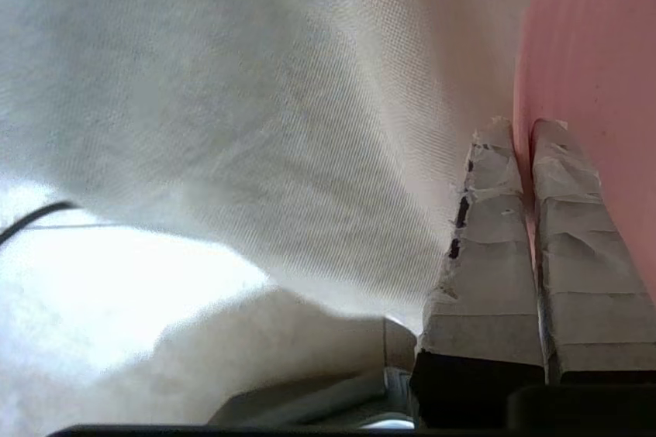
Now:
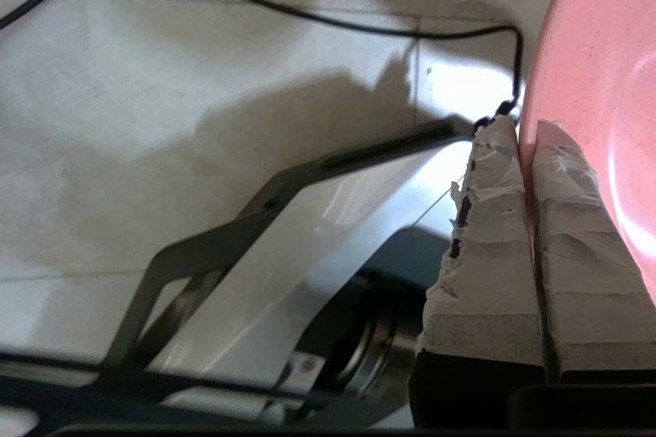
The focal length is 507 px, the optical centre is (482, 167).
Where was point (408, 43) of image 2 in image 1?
hidden
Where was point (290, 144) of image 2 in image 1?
[252, 354]
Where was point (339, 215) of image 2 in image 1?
out of view
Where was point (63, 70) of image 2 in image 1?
[20, 303]
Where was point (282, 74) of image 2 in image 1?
[242, 286]
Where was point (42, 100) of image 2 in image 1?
out of view
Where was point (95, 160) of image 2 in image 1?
[51, 388]
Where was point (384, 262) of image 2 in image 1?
out of view
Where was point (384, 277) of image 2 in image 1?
out of view
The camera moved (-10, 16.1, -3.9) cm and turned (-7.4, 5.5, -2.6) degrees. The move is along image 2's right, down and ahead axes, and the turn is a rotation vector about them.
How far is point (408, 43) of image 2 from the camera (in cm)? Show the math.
Same point in image 1: hidden, so can't triangulate
Depth by eye: about 64.0 cm
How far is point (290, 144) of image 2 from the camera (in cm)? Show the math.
Same point in image 1: (252, 354)
Lens distortion: small
With the camera's turn undone = (252, 354) rotated by (7.4, -5.5, 2.6) degrees = (194, 278)
Parallax in y = 278 - 144 = 134 px
Pixels from centre = 278 - 167 = 111 px
Depth = (focal length * move down - pixels from centre * move ahead) / parallax = (507 * 16.1 - 111 * (-3.9)) / 134 = (8162.7 - (-432.9)) / 134 = 8595.6 / 134 = 64.1 cm
